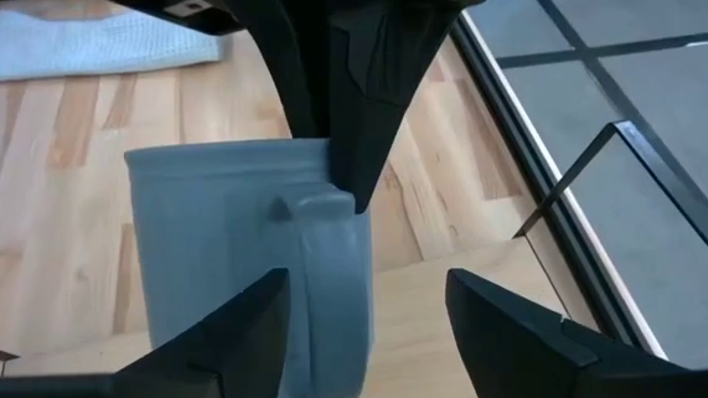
[request] Am I, at my fingertips, closer than 3.5 inches to the mug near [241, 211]?
[reply] yep
